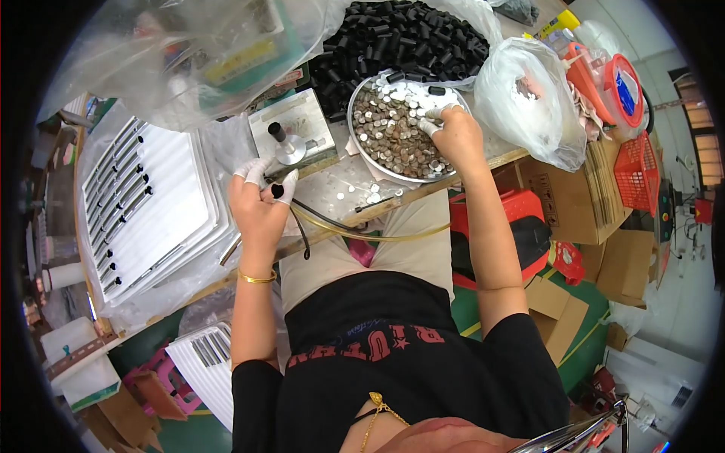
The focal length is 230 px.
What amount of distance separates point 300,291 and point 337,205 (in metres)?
0.202

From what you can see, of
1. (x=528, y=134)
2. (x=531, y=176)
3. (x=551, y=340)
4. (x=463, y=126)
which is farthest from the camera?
(x=551, y=340)

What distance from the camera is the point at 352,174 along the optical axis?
397mm

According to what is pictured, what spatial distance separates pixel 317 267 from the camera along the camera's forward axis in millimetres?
493

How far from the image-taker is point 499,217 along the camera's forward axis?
0.987ft

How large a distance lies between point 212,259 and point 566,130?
30.59 inches

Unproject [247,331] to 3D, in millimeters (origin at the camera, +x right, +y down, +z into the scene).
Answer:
(-184, 138, 285)

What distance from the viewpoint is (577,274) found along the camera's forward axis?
1.083 m

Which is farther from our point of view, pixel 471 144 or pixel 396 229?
pixel 396 229

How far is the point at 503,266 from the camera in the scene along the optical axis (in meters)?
0.306

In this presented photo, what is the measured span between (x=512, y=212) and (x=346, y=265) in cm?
51.7

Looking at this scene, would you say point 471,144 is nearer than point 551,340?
Yes

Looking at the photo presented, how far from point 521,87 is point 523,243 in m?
0.430

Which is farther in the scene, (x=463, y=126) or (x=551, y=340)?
(x=551, y=340)

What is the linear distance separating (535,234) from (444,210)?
326mm

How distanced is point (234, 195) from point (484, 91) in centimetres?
44.6

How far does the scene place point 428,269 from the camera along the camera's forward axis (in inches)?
19.11

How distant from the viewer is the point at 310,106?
1.096 ft

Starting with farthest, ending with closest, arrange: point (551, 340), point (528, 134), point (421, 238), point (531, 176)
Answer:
point (551, 340), point (531, 176), point (421, 238), point (528, 134)

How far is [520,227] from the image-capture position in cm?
58.6

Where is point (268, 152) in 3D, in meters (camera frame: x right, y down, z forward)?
(-0.167, -0.136, 0.329)

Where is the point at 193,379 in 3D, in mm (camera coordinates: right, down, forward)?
(-599, 471, 489)

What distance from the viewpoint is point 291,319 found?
42.5 centimetres
